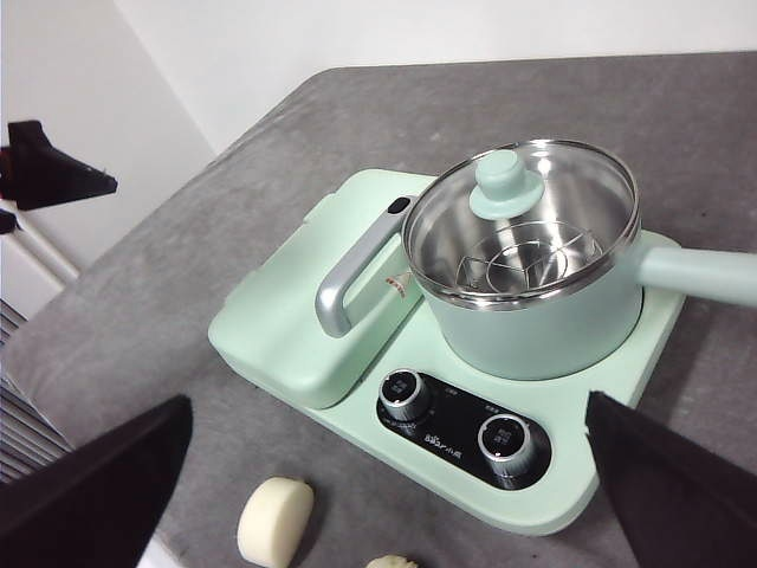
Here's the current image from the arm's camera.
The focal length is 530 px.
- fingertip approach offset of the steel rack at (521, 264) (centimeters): 25
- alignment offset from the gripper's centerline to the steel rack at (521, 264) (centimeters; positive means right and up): [9, -5]
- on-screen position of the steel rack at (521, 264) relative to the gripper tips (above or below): above
